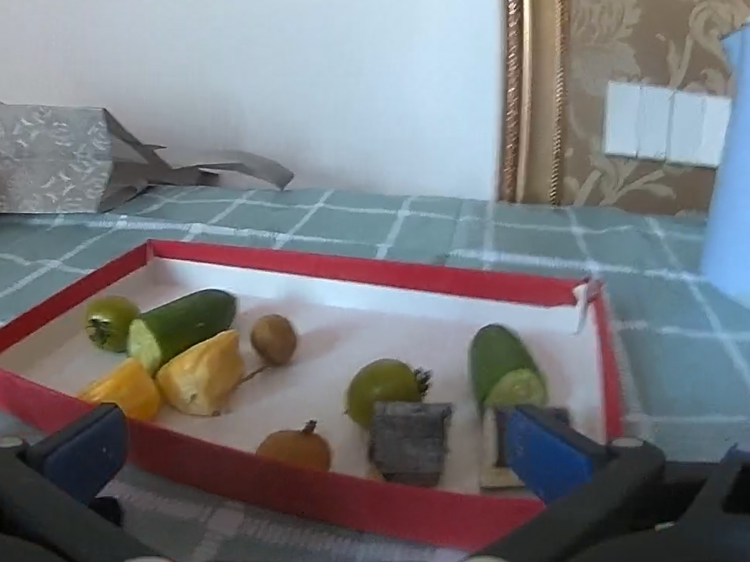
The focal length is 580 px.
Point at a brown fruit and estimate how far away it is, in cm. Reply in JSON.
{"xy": [271, 338], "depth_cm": 30.4}
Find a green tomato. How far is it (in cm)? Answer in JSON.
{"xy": [109, 314], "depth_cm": 31.7}
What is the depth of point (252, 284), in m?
0.398
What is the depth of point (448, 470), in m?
0.230
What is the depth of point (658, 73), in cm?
57.5
